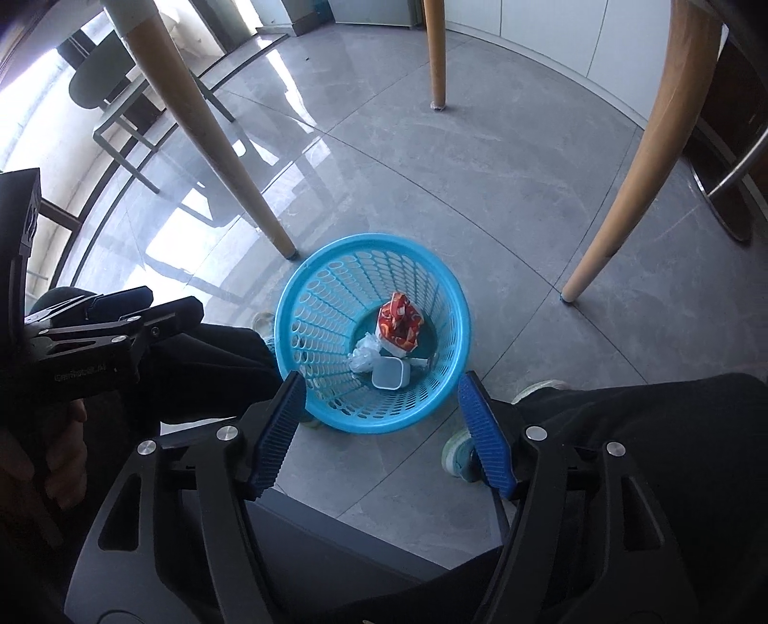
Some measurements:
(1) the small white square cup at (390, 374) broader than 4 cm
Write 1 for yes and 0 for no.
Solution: 1
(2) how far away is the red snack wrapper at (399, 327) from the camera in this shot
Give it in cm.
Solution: The camera is 56.7 cm from the red snack wrapper at (399, 327).
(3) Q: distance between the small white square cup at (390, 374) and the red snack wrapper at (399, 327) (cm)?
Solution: About 9.1 cm apart.
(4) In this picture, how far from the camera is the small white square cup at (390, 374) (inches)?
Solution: The small white square cup at (390, 374) sits about 21.7 in away.
